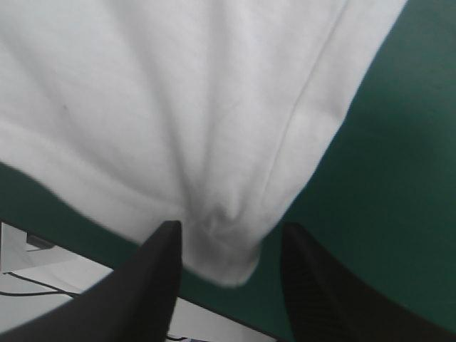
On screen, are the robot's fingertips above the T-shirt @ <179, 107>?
no
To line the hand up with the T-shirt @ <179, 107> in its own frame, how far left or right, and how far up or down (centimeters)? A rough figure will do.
2cm to the left, 5cm up
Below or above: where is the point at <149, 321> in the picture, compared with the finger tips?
below
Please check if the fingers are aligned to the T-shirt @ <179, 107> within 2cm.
no
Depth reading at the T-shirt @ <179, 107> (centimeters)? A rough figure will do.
12cm
